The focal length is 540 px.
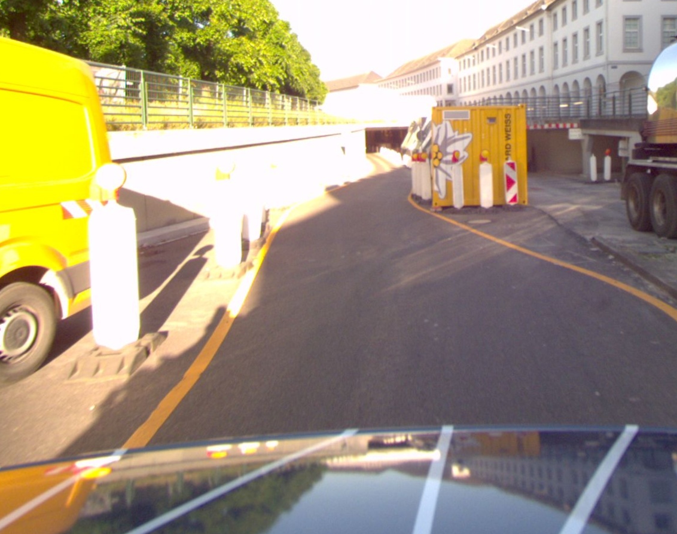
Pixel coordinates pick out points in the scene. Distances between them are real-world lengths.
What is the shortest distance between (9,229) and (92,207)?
506 millimetres

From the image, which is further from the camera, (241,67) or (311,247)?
(241,67)

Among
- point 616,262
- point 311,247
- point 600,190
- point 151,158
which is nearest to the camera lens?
point 616,262

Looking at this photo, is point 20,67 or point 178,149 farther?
point 178,149

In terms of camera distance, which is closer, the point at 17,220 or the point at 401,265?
the point at 17,220

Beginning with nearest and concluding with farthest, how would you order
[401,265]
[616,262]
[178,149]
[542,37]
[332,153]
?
[616,262], [401,265], [178,149], [332,153], [542,37]

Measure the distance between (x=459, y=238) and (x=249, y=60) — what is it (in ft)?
77.8

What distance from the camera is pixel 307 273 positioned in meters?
8.13

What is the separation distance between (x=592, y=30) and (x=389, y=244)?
1543 inches

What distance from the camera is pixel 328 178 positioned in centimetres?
2879

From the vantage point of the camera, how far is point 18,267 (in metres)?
4.55

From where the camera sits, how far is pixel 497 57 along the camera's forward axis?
223ft

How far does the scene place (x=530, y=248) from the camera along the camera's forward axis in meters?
8.52

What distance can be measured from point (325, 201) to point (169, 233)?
8.54 meters

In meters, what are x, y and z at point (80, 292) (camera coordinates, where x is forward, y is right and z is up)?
(4.64, -1.83, -0.13)

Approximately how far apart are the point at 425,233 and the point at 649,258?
4.63 m

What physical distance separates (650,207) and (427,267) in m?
3.91

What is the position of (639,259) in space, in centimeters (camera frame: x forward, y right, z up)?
(673, 402, 3)

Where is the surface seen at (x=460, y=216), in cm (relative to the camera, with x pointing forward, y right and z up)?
(1254, 294, 113)

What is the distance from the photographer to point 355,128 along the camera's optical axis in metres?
39.4

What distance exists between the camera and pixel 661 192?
24.5 feet

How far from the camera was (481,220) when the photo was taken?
40.3 feet

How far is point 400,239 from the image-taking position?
10.4m
